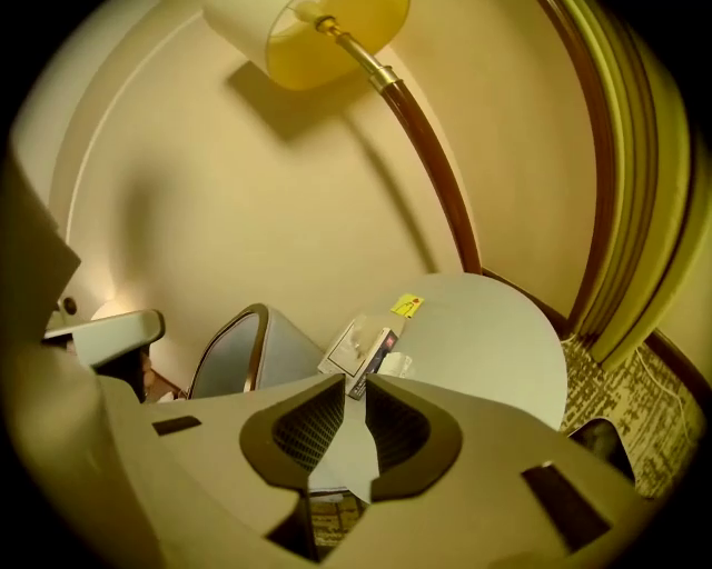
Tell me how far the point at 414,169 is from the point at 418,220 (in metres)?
0.224

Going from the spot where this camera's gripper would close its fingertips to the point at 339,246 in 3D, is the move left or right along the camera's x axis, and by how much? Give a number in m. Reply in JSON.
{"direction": "left", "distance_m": 0.068}

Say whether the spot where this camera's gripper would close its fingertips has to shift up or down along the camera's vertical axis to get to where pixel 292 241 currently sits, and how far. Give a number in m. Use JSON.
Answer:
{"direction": "up", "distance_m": 0.248}

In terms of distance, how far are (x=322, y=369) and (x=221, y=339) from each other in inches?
26.89

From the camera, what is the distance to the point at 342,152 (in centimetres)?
52.0

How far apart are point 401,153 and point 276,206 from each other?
53.6 cm

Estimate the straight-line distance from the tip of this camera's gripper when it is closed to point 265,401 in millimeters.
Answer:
59

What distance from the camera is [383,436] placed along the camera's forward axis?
0.080 metres

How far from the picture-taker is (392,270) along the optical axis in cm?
79.8

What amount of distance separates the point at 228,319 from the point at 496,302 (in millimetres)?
1051

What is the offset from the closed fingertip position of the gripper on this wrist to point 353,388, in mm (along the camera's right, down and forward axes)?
(-1, 132, 180)

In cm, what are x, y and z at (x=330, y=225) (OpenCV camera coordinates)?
(-10.7, -26.0, 64.1)

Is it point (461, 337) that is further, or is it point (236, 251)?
point (236, 251)

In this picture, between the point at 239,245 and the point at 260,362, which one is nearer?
the point at 260,362

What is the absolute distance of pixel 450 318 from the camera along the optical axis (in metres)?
0.322

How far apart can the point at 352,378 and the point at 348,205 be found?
0.599 m

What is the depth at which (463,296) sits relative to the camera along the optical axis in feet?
1.111

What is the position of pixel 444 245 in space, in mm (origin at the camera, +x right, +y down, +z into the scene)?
(448, -231, 792)

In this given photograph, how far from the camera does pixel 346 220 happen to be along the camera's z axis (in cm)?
64.7

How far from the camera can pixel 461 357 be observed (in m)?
0.252

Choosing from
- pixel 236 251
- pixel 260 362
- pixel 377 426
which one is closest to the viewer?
pixel 377 426

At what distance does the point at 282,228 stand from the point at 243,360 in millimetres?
681

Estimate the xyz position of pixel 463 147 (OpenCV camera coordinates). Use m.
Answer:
(0.438, -0.592, 0.498)

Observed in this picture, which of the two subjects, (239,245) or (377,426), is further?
(239,245)

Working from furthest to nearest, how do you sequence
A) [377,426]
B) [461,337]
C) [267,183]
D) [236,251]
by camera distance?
1. [236,251]
2. [267,183]
3. [461,337]
4. [377,426]

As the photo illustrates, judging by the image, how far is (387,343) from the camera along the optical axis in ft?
1.098

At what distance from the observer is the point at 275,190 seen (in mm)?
535
